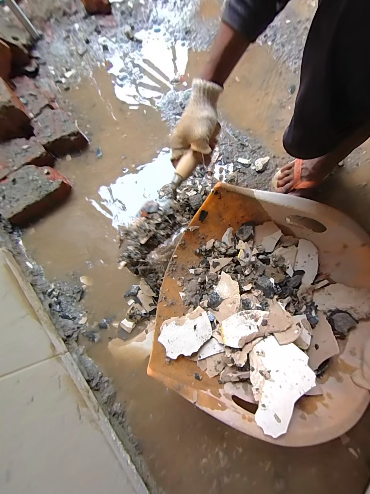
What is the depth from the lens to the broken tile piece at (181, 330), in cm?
35.8
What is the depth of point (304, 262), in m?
0.436
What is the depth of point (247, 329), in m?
0.361
